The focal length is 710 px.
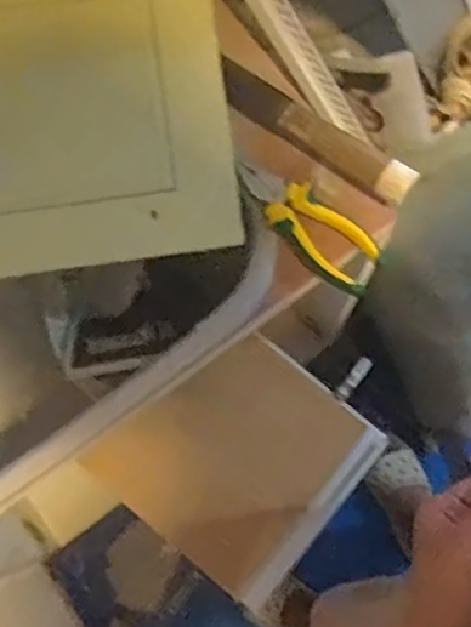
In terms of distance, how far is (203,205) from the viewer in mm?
621

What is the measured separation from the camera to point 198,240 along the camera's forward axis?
0.620 metres

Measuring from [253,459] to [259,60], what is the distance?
63.4 centimetres

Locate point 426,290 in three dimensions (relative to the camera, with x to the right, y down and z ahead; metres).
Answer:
(0.282, -0.034, 1.035)

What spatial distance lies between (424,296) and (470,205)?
0.182 metres

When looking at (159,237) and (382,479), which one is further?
(382,479)

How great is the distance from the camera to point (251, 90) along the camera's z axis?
640 mm

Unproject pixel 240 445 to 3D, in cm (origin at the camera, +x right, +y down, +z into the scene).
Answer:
(0.9, 20.3, 109.4)

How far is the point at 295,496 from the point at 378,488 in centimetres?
33.7

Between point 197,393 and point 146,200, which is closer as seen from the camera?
point 146,200

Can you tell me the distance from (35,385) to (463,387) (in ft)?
2.394

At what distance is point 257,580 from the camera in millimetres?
1085

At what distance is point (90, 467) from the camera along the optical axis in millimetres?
1065

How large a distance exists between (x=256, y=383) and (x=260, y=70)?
54.1 cm

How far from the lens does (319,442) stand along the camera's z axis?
43.04 inches

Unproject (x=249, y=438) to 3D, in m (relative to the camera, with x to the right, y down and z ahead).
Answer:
(0.022, 0.192, 1.094)

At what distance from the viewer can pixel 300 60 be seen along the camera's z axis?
675mm

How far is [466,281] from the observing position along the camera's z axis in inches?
40.16

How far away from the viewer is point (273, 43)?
664mm

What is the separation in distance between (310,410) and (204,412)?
162 mm

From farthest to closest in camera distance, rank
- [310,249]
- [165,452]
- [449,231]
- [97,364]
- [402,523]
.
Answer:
1. [402,523]
2. [165,452]
3. [449,231]
4. [97,364]
5. [310,249]

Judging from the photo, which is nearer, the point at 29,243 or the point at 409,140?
the point at 29,243

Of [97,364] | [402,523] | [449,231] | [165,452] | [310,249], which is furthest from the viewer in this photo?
[402,523]
